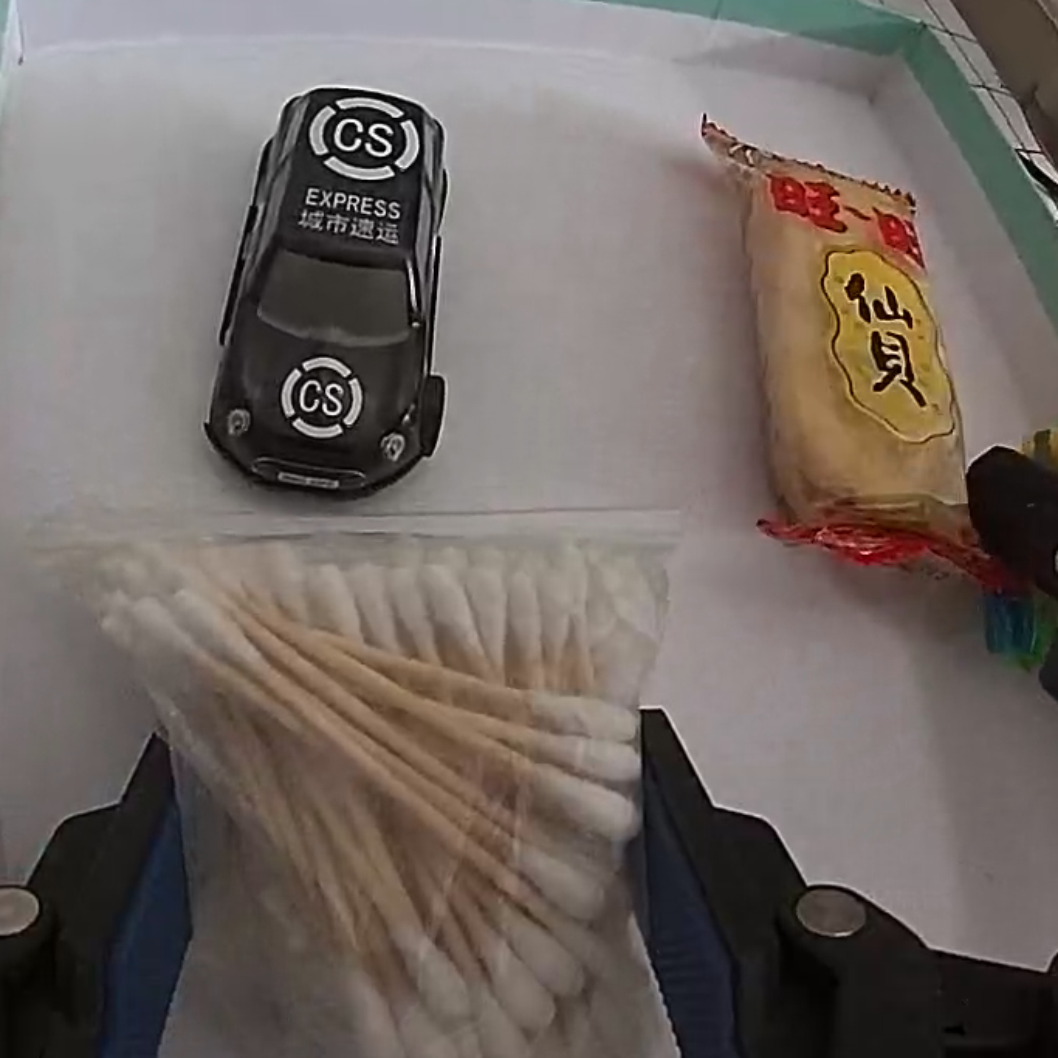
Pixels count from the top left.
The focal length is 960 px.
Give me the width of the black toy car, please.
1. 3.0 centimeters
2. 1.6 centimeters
1
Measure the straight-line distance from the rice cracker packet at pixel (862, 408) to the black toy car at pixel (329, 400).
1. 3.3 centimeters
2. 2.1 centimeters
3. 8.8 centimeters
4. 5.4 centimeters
3
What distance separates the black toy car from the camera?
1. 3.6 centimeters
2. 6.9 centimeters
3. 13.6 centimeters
3
